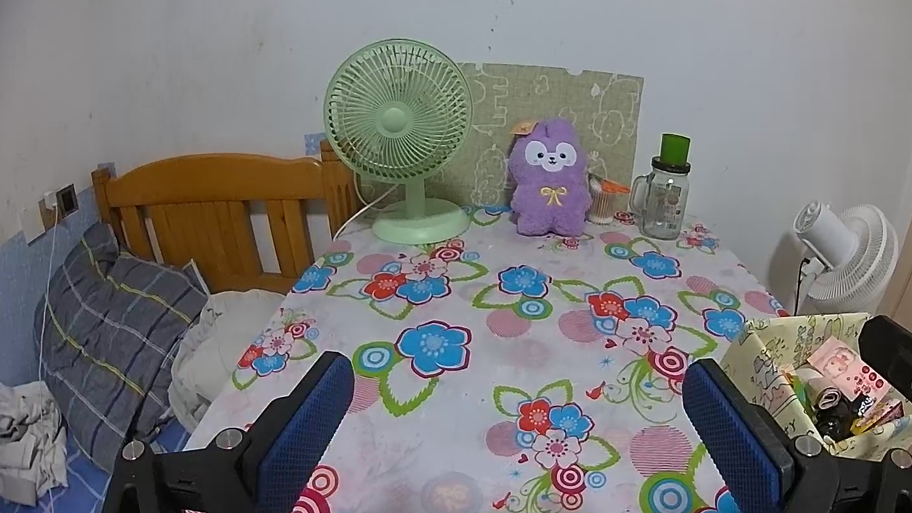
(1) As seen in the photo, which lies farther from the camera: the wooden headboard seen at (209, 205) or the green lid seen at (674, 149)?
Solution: That's the wooden headboard.
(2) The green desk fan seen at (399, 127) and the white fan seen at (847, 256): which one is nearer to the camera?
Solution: It looks like the green desk fan is nearer.
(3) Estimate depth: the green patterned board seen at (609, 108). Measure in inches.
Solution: 28.5 inches from the camera.
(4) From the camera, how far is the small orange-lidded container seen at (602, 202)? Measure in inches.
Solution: The depth is 28.2 inches.
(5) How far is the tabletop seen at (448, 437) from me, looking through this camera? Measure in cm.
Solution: That's 30.2 centimeters.
